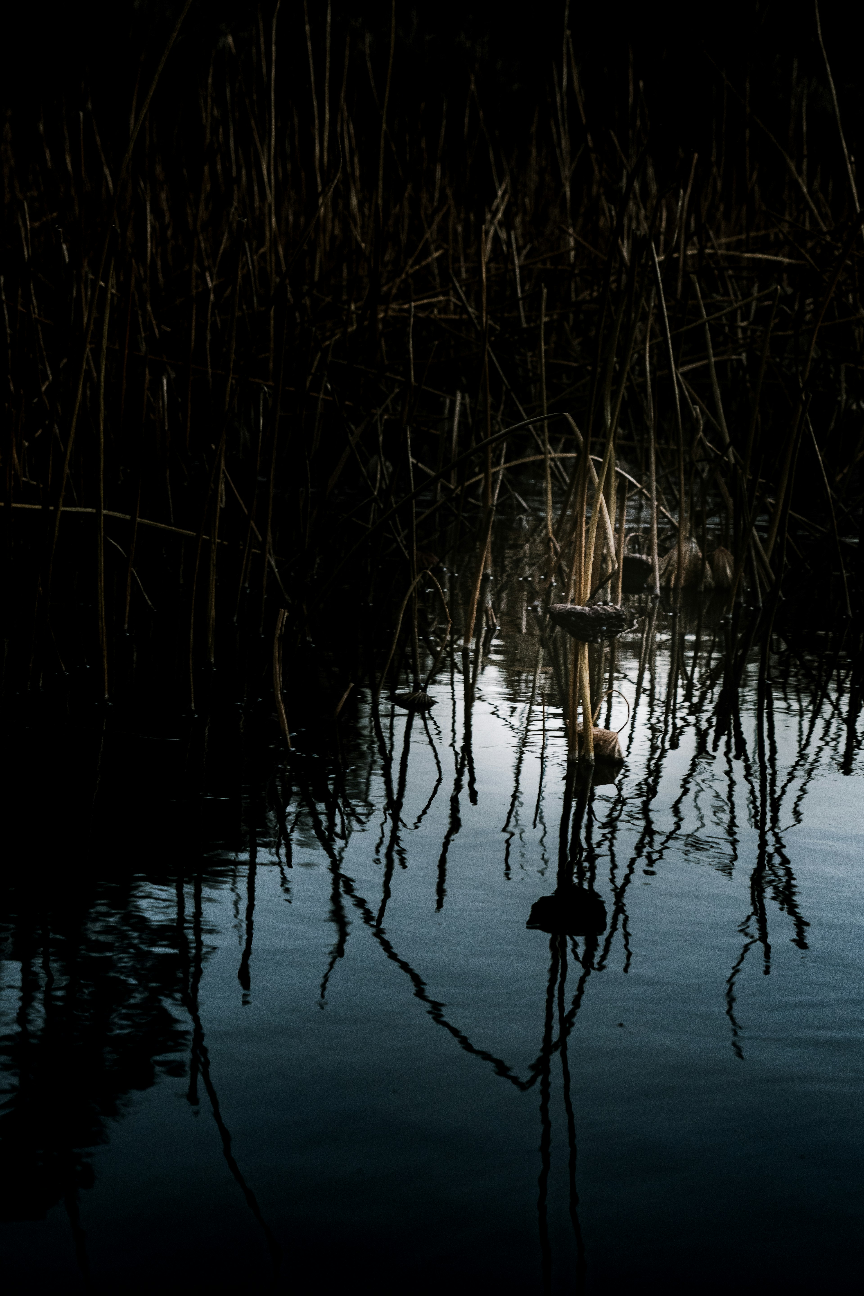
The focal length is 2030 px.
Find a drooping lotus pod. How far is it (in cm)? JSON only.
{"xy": [591, 621], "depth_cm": 231.4}
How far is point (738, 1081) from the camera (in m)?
1.577
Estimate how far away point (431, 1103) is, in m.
1.553
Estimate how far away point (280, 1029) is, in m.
1.621
